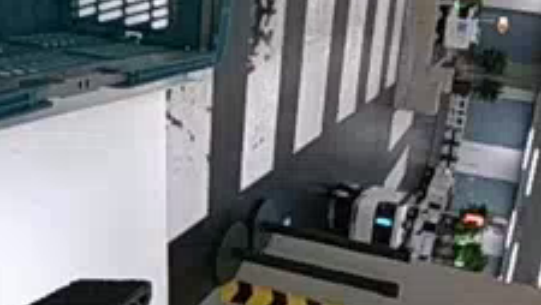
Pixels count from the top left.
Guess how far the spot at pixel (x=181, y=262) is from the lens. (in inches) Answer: ~93.2in
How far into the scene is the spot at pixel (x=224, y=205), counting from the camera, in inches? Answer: ~104.3in
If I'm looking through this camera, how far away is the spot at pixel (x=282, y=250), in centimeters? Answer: ~333.3cm
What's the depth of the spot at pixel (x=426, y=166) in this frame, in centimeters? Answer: ~1305.8cm
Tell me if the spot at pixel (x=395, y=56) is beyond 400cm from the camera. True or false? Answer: true
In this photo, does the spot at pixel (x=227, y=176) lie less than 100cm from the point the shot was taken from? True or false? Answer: false
